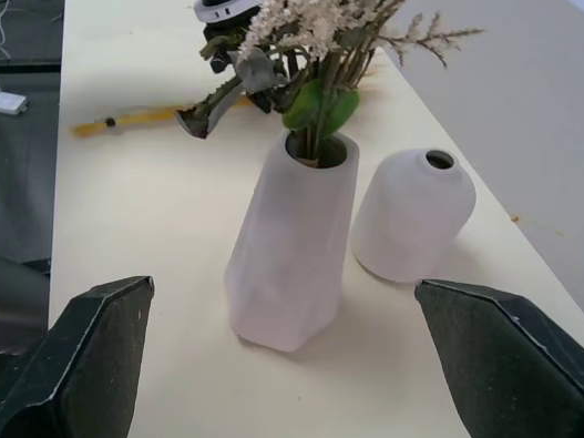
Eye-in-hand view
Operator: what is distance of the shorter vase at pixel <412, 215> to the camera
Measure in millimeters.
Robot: 287 mm
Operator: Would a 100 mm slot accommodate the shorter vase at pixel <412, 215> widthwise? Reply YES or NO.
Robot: YES
